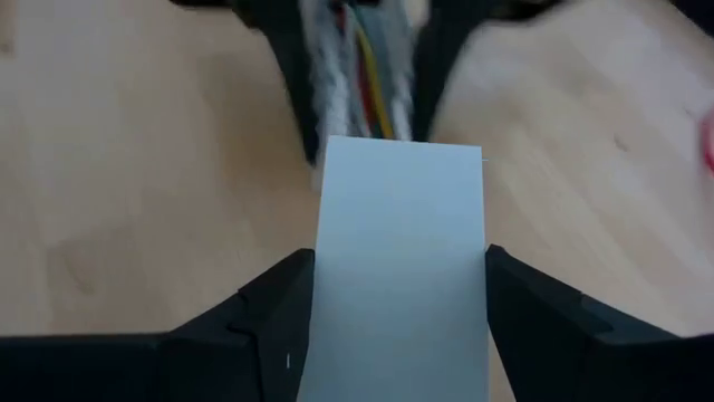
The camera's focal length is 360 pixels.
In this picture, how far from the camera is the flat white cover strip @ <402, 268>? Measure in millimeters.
approximately 107mm
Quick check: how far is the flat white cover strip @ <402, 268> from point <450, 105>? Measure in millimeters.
approximately 157mm
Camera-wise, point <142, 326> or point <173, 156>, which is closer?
point <142, 326>
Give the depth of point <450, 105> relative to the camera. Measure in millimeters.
approximately 233mm
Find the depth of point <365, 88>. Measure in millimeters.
approximately 165mm
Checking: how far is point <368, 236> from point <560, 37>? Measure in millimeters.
approximately 267mm
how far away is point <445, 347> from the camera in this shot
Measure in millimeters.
approximately 100mm
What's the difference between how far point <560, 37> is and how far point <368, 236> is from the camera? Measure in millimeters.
approximately 170mm
